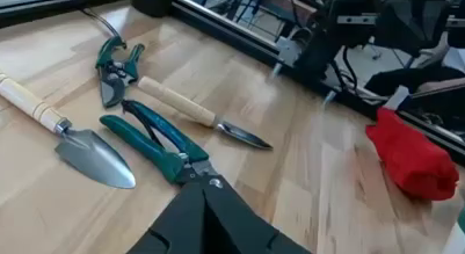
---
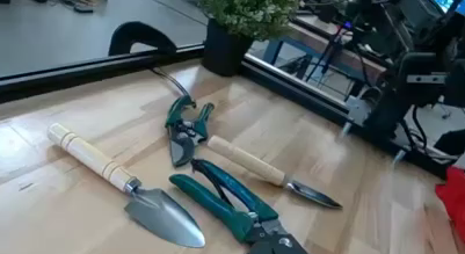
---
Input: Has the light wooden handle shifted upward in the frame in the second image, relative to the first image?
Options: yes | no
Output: no
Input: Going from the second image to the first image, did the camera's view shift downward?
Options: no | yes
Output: yes
